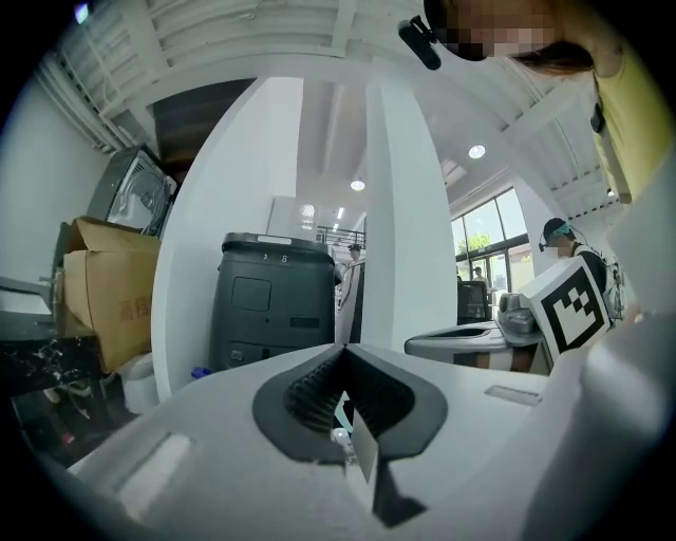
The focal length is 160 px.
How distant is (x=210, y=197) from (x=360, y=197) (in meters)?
5.837

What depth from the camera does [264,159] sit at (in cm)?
116.7

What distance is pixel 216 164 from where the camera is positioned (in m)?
0.593

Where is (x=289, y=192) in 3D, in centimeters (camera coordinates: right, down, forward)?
(-85.9, -130.2, 252.7)

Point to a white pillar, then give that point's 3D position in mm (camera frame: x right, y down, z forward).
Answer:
(407, 210), at (180, -155, 397)

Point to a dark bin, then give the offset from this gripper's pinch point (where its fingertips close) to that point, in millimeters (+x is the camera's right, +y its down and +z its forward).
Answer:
(268,300), offset (-283, 71, 472)

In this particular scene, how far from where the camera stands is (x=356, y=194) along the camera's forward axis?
18.758ft

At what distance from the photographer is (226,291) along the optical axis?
55.9cm

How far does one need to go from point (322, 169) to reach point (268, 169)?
14.563 ft

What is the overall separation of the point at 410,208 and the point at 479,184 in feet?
20.990

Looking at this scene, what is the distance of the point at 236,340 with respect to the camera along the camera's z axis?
0.529 metres

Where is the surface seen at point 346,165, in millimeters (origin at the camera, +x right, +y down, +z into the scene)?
(235, -3490, 4846)

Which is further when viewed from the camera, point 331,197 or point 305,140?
point 331,197

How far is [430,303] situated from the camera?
14.43 inches

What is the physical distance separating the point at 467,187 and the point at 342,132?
15.132 ft

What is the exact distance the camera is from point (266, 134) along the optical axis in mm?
1056

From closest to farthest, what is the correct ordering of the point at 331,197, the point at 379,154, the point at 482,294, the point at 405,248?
the point at 405,248, the point at 379,154, the point at 482,294, the point at 331,197

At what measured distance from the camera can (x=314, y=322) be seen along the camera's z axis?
61.9 centimetres

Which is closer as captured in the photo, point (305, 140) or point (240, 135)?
point (240, 135)
